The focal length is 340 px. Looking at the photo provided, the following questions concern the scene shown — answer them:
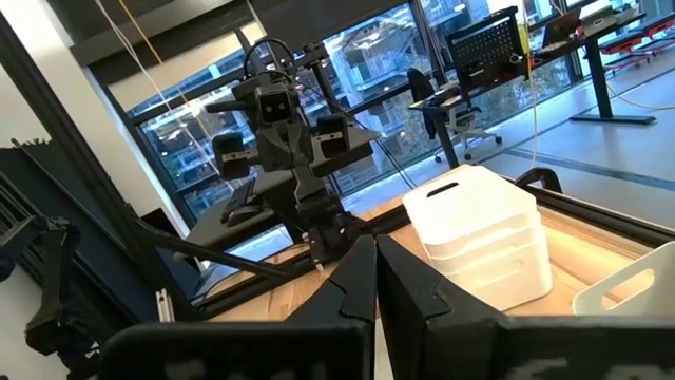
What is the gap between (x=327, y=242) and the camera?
2.457 ft

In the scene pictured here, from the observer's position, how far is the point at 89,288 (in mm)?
2389

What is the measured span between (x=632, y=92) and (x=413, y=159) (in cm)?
207.1

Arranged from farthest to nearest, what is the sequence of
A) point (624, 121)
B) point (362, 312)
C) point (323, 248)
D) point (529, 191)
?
1. point (624, 121)
2. point (323, 248)
3. point (529, 191)
4. point (362, 312)

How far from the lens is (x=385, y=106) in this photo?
3612 millimetres

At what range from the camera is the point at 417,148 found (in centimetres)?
375.3

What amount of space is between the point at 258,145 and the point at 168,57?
3.319 m

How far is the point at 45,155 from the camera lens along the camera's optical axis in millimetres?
2552

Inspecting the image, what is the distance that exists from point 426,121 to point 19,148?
3300mm

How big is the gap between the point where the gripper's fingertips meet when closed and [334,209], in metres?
0.641

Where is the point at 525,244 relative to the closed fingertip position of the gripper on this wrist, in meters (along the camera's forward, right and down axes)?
(0.283, 0.200, 0.045)

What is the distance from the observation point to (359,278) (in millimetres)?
73

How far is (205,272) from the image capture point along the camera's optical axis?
3.172 meters

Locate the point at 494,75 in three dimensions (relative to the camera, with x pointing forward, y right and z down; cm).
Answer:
(228.5, 101.1, -76.8)

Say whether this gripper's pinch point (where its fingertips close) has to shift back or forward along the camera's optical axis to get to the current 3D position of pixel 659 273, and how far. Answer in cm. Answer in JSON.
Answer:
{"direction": "forward", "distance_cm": 20.5}

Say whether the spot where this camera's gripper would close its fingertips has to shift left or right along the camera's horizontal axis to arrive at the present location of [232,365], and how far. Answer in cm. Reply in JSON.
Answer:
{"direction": "left", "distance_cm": 2.2}

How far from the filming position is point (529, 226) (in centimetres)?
38.6

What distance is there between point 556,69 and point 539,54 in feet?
5.578

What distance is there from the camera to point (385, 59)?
3547 mm

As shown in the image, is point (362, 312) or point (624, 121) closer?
point (362, 312)

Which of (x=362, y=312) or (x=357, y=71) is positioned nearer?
(x=362, y=312)

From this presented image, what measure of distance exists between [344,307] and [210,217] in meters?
1.412

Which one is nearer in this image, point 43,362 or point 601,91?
point 43,362

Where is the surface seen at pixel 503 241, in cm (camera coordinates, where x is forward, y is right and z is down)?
(38.9, 18.3, 5.9)

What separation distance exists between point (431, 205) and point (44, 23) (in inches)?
148.53

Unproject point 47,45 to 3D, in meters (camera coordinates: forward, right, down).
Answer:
(2.854, -2.510, -1.214)

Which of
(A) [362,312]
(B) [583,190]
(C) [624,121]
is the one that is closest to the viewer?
(A) [362,312]
